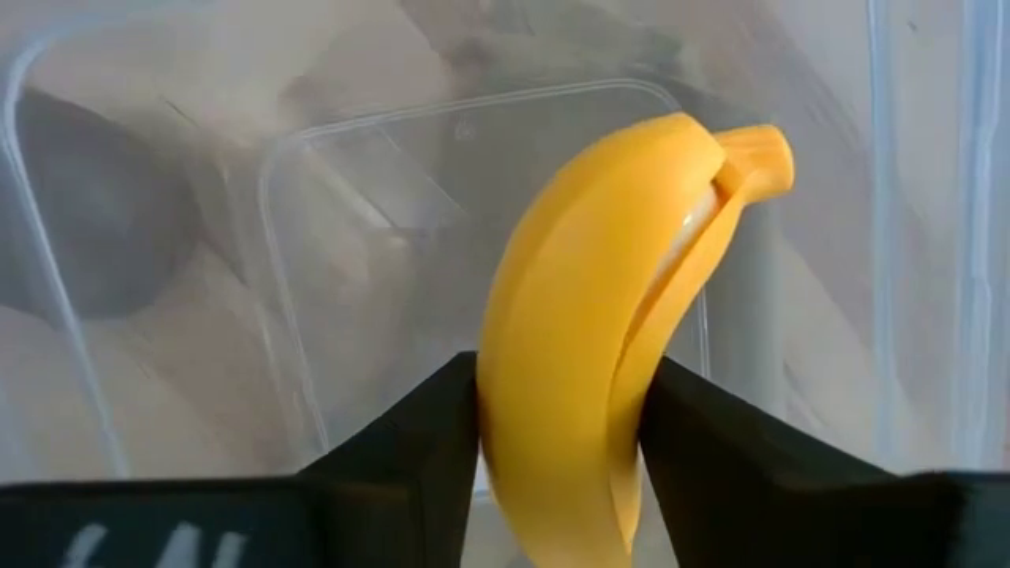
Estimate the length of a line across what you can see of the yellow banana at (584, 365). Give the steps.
Actual size ≈ 8.1 cm
Edges: (514, 530), (691, 118)
Size in the image = √((691 - 514)² + (530 - 118)²) = 448 px
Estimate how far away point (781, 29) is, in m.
0.137
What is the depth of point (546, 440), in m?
0.087
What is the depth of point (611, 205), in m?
0.079
